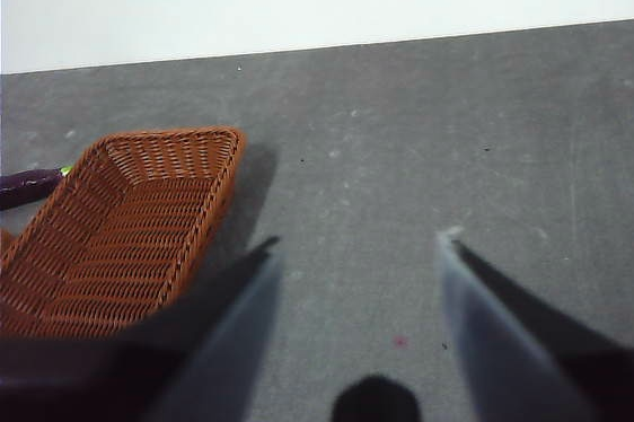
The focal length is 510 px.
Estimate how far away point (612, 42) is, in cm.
72.5
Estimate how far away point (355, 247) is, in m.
0.502
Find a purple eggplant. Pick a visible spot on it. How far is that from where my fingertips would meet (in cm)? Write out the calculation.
Where the fingertips would meet: at (369, 247), depth ≈ 13.4 cm
Purple eggplant: at (24, 187), depth ≈ 60.7 cm
Ahead = object depth − fingertip depth = 60.7 − 13.4 = 47.3 cm
Right of the fingertips ≈ -41.1 cm
Down from the fingertips ≈ 2.0 cm
Distance = √(ahead² + right² + down²) = √(47.3² + (-41.1)² + 2.0²) = 62.7 cm
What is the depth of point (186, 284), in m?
0.472
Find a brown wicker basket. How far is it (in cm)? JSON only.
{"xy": [111, 249], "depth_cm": 54.2}
